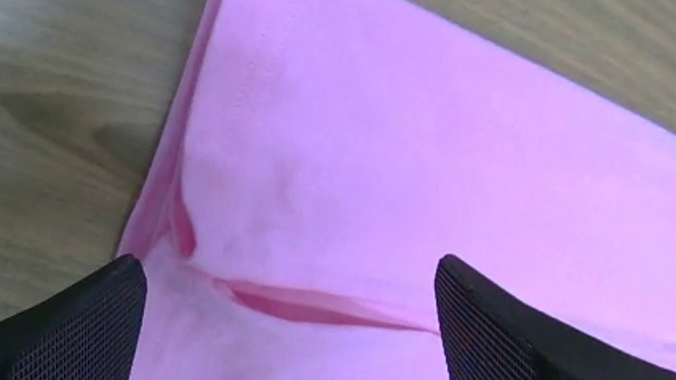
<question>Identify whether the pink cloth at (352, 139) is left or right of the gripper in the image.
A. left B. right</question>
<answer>B</answer>
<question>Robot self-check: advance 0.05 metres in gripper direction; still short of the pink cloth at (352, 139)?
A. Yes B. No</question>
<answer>A</answer>
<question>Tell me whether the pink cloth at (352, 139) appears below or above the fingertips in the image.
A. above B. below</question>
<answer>A</answer>
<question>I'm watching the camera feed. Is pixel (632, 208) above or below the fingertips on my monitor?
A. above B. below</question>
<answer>A</answer>
